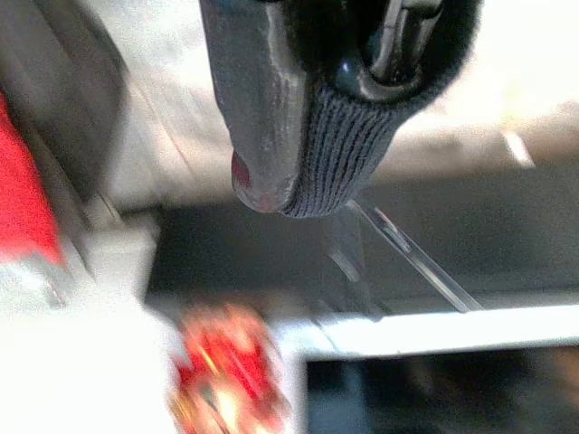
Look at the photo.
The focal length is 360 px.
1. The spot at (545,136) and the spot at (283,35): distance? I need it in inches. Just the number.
42.2
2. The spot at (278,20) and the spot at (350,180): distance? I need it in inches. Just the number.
1.2
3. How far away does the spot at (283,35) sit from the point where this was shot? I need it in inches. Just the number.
2.5
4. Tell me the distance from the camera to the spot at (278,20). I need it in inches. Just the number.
2.5
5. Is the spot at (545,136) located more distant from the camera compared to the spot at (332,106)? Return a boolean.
True
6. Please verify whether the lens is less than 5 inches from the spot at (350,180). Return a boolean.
True
